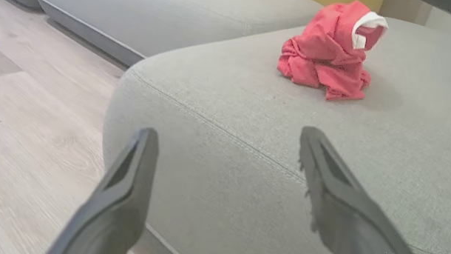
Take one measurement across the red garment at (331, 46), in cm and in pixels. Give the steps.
Physical span ~ 12.4 cm
Endpoints: (319, 86), (344, 4)
Span in pixels = sqrt((344 - 319)**2 + (86 - 4)**2) = 86 px
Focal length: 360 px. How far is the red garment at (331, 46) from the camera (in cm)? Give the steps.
Distance = focal length * physical span / span in pixels = 360 * 12.4 / 86 = 51.9 cm
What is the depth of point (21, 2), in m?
1.669
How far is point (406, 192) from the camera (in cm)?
37.7
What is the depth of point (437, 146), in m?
0.451
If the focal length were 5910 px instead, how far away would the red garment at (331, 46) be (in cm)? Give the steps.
Distance = focal length * physical span / span in pixels = 5910 * 12.4 / 86 = 852.1 cm
